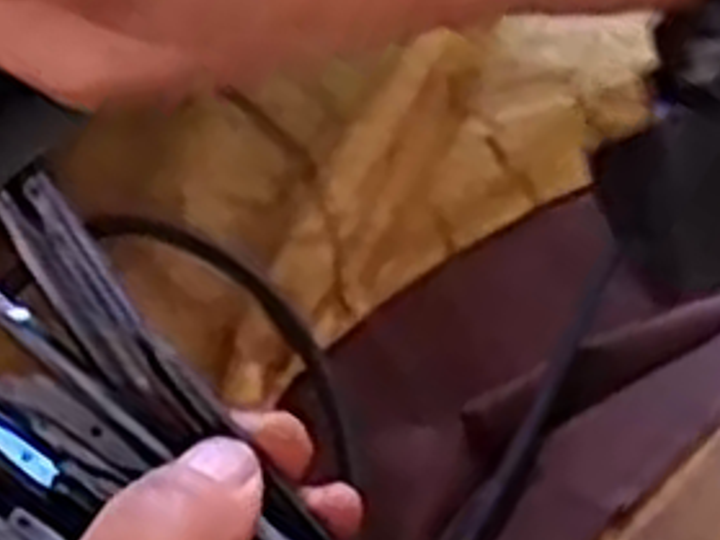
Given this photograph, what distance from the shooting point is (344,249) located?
40.2 centimetres

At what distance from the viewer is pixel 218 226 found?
41.7 cm

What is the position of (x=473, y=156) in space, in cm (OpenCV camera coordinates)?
(2.8, -2.8, 40.9)

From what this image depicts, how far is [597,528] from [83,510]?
0.341 ft

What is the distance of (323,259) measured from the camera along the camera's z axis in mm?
392

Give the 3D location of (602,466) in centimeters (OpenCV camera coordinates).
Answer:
(4.9, 4.0, 33.1)

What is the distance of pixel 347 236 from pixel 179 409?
0.128 metres

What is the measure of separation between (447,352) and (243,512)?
0.471 feet

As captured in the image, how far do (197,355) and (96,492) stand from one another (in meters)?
0.127

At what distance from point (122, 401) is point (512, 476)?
10.1 centimetres

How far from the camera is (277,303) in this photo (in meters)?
0.382

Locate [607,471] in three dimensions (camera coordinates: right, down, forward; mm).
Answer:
(50, 41, 329)

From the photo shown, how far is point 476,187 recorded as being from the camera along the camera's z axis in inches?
16.07

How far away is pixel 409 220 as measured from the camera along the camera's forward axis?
407mm

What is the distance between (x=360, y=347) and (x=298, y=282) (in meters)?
0.023

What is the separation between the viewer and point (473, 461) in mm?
371

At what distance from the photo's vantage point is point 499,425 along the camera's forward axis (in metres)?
0.366

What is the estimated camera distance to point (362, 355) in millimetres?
397
